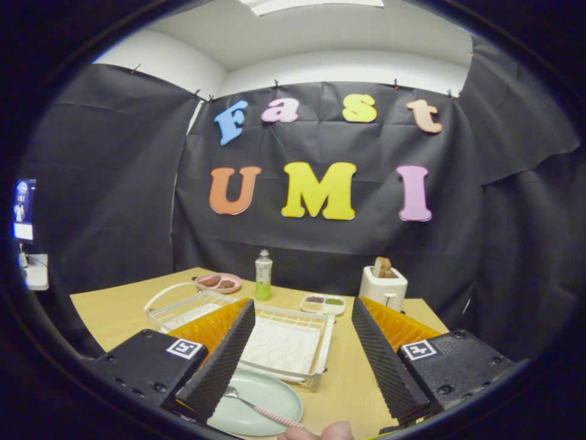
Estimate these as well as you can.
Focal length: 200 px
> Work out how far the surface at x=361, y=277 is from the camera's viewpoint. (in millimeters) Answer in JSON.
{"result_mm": 809}
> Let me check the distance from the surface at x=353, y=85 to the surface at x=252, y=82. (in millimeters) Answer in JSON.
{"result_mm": 730}
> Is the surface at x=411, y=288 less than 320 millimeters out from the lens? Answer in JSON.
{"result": false}
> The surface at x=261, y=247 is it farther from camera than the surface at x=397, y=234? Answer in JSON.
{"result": true}
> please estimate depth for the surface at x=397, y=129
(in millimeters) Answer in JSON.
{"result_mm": 789}
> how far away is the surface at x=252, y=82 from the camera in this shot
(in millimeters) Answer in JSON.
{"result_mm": 1066}
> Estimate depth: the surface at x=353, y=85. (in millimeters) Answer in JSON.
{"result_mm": 859}
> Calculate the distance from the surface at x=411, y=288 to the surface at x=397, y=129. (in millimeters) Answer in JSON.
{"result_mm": 903}
